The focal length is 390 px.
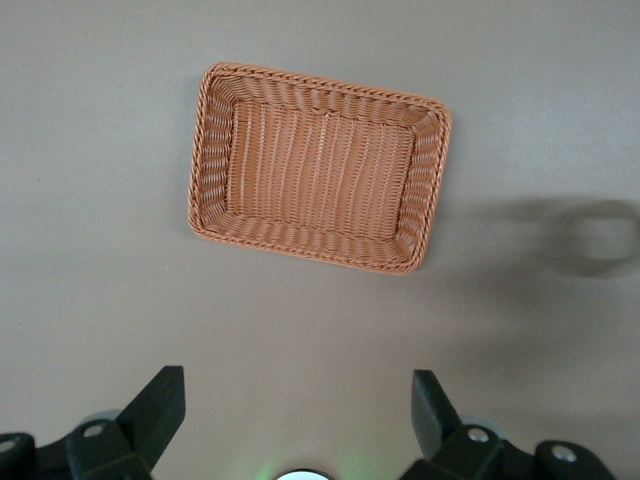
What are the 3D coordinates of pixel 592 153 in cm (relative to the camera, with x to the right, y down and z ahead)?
(40.2, -13.6, 57.3)

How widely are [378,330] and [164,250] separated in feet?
1.23

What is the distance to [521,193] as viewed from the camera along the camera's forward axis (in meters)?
0.59

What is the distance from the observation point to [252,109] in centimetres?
57.7

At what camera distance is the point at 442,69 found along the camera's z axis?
0.56m

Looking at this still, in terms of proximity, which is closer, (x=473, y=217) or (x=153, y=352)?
(x=473, y=217)

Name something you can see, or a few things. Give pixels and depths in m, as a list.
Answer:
- brown wicker basket (210, 151): 0.559 m

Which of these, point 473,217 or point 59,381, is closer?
point 473,217

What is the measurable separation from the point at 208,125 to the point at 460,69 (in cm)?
37.1

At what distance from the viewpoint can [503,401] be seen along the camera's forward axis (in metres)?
0.66

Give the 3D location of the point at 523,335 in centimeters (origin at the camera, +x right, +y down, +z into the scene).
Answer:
(32.9, 15.0, 63.2)

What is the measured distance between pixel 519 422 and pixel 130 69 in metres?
0.85

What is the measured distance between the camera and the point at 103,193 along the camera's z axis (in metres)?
0.61

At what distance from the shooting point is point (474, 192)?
23.28 inches

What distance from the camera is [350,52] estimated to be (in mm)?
559

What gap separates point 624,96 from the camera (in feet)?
1.82

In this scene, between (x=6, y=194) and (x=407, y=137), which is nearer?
(x=407, y=137)

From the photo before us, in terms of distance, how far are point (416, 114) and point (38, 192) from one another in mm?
601
